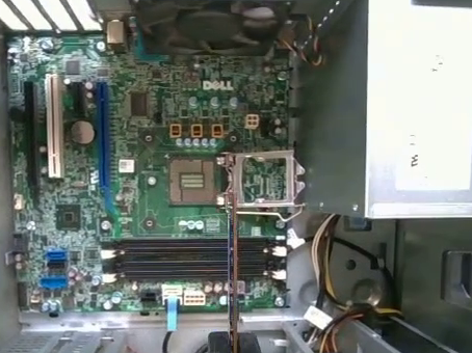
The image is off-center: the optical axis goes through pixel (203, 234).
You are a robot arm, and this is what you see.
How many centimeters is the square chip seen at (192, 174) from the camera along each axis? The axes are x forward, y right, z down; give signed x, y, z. (36.4, -1.0, -5.3)
